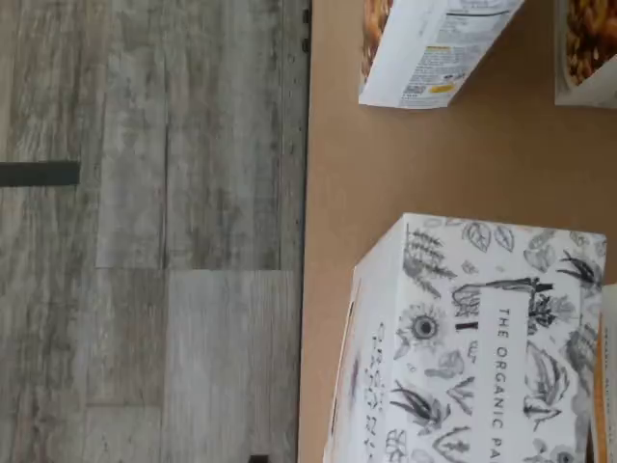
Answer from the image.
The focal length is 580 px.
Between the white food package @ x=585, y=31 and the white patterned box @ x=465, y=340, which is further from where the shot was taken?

white food package

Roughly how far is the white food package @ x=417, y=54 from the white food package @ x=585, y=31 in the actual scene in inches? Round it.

4

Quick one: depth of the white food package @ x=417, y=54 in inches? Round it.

12

